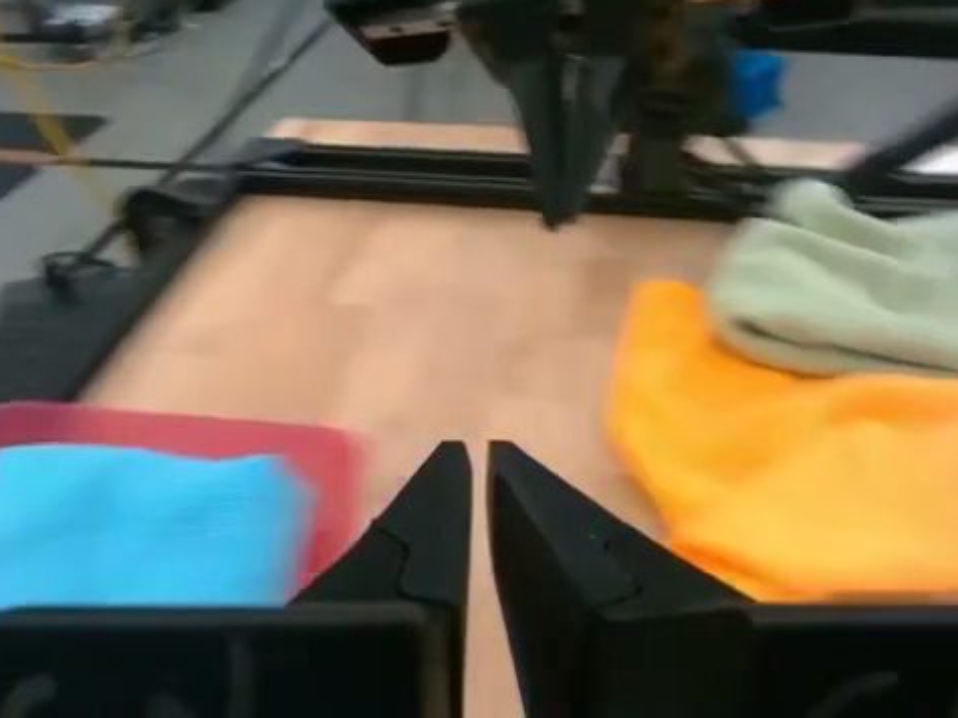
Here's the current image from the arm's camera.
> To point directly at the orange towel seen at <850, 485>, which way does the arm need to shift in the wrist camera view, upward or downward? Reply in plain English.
Head down to aim at the orange towel seen at <850, 485>.
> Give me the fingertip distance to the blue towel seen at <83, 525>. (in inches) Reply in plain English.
Estimated at 6.3 in.
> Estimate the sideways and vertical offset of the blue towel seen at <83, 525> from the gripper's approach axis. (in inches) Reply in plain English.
In the gripper frame, pointing the fingers straight at the blue towel seen at <83, 525> calls for a shift of 4.7 in left and 2.6 in down.
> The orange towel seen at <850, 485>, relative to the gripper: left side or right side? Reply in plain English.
Hmm, right.
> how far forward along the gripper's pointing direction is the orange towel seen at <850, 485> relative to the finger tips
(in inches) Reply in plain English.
Close to 7.2 in.
